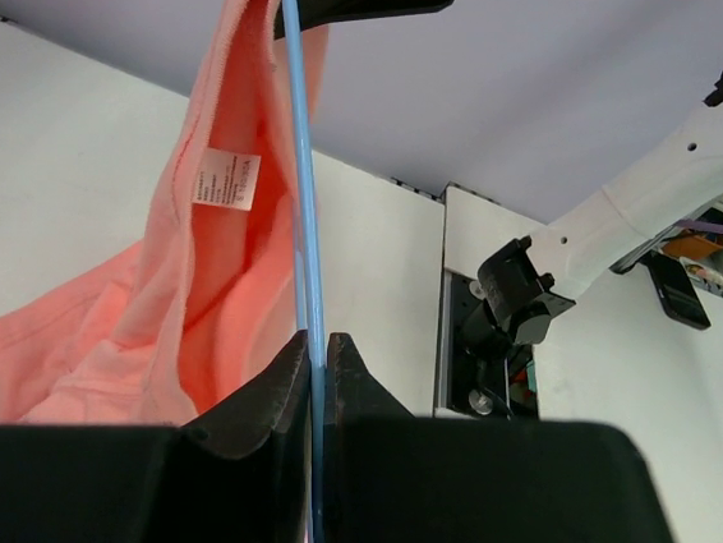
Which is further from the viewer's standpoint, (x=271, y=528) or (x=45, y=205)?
(x=45, y=205)

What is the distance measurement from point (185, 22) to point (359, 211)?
13.78 inches

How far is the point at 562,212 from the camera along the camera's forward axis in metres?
0.805

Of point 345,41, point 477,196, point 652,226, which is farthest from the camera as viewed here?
point 477,196

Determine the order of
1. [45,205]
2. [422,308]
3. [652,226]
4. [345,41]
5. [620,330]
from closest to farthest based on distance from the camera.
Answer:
[652,226], [45,205], [422,308], [345,41], [620,330]

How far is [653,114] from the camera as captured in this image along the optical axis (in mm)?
677

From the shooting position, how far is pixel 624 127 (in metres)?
0.695

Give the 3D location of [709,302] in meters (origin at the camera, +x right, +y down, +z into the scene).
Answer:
(0.593, 0.053, 0.868)

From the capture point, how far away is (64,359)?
40.6cm

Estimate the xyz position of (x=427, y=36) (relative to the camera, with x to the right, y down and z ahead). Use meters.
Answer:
(0.083, -0.298, 0.643)

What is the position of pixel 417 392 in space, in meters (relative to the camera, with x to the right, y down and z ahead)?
(0.058, 0.128, 0.525)

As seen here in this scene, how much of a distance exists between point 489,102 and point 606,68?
0.473 ft

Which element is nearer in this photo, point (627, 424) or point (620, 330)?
point (627, 424)

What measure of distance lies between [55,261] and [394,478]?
0.523m

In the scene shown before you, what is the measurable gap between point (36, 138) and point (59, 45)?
0.204 metres

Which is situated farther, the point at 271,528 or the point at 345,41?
the point at 345,41

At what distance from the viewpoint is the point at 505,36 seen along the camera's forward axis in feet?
2.075

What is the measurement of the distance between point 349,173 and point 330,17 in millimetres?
551

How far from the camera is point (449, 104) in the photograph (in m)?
0.702

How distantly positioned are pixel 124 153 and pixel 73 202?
0.100 metres

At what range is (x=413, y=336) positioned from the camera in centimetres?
57.3

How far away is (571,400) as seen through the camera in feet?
1.967

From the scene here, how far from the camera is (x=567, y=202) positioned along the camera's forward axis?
2.593 feet
